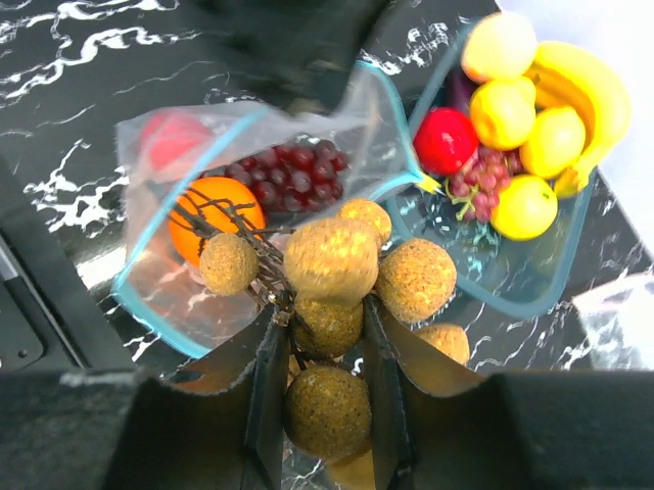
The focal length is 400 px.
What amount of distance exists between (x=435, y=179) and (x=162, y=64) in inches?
13.53

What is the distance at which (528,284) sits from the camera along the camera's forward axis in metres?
0.503

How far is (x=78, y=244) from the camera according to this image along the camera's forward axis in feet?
1.197

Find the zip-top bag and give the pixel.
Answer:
[175,296]

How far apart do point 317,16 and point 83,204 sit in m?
0.347

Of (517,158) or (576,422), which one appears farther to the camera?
(517,158)

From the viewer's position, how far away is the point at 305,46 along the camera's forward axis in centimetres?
11.8

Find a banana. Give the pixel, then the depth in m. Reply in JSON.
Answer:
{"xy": [582, 77], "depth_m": 0.451}

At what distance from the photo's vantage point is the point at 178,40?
43.6cm

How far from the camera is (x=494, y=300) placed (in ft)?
1.364

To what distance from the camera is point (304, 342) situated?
130mm

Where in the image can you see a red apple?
(169, 138)

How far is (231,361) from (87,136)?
1.294ft

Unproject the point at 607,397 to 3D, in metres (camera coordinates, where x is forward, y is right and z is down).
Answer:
(0.033, 0.023, 0.012)

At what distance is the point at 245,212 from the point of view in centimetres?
33.1

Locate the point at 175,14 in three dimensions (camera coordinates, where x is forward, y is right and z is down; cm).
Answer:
(44.1, -17.4, -26.2)

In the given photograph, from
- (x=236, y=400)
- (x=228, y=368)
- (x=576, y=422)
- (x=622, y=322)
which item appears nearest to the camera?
(x=576, y=422)

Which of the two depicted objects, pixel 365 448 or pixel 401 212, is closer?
pixel 365 448

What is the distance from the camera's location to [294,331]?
131 mm

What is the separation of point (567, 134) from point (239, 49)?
0.451 m
